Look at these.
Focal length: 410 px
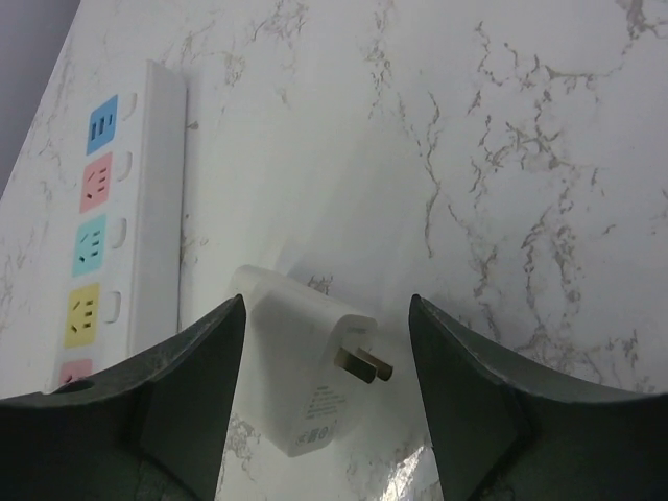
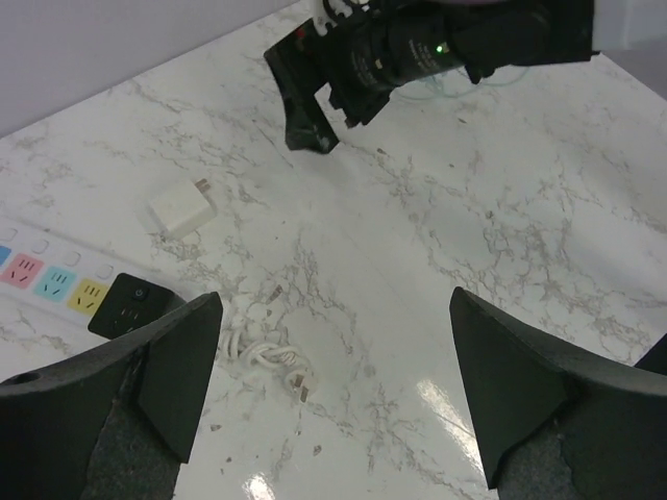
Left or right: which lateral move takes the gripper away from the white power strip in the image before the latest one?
right
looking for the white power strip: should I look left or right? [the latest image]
left
